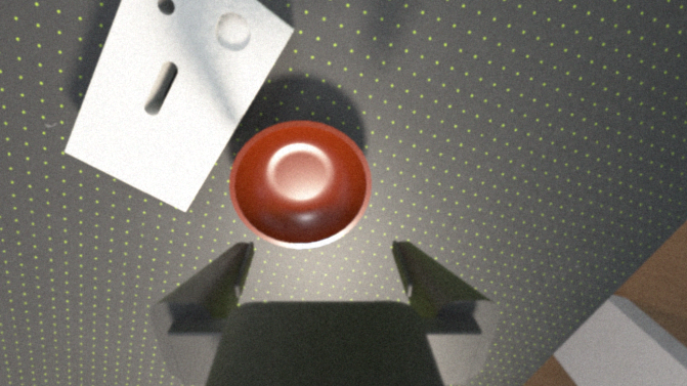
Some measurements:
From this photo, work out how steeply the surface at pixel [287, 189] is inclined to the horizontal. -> 0 deg
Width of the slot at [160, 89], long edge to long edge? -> 0.7 cm
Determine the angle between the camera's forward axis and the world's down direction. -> 29 deg
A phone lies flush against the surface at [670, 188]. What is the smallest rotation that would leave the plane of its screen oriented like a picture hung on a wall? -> 90 deg
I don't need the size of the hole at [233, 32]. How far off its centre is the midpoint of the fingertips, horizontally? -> 9.2 cm
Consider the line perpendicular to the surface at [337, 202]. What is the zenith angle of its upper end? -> 42 deg
